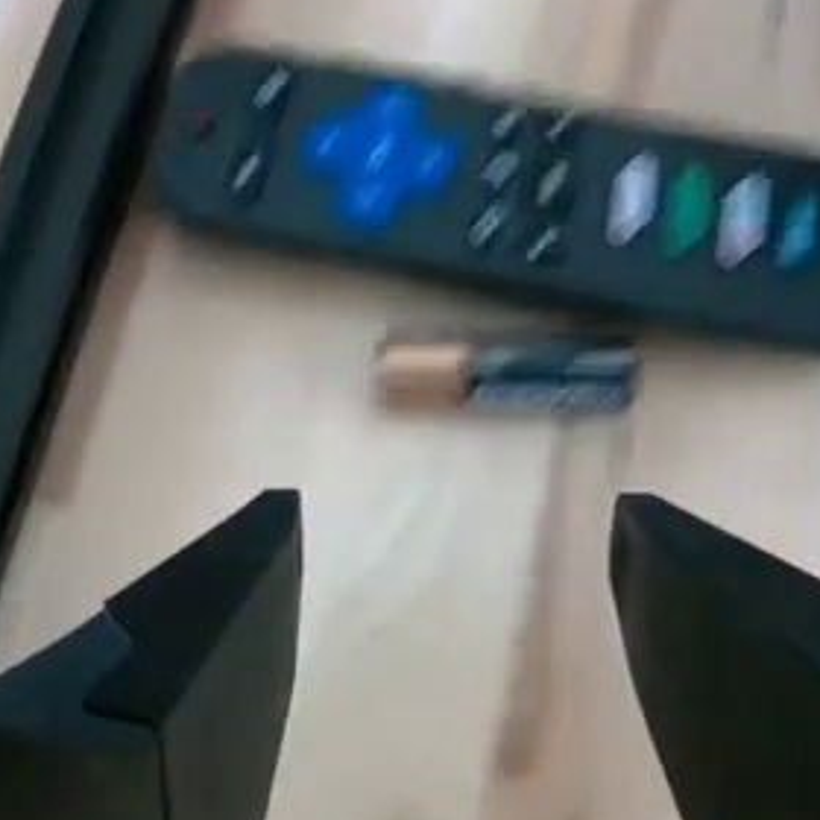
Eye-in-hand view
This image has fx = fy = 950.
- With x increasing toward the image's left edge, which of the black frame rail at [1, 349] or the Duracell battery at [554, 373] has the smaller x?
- The Duracell battery.
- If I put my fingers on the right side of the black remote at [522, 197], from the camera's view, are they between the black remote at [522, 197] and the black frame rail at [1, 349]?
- No.
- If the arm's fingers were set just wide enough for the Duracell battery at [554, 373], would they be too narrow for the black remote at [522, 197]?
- Yes.
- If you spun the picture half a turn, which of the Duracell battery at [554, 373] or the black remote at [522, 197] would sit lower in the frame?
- The black remote.
